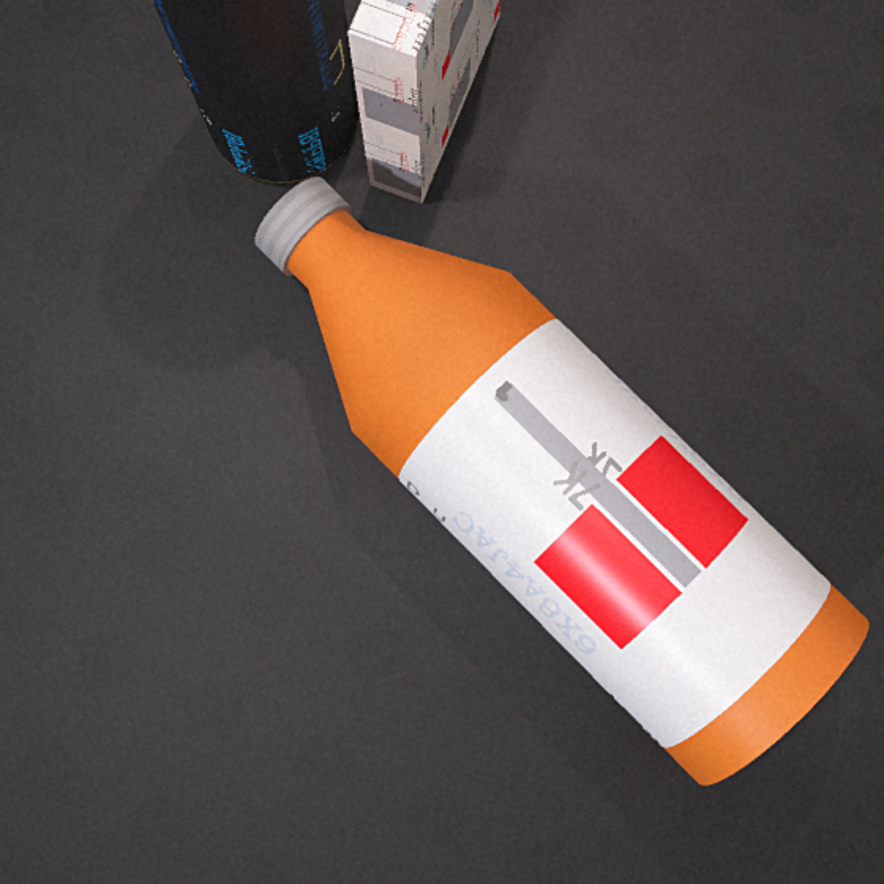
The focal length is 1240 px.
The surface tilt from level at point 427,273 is 36°.
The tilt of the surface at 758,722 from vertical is 66°.
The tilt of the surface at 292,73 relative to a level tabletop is 90°.
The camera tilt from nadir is 10°.
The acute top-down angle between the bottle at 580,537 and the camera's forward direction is 45°.
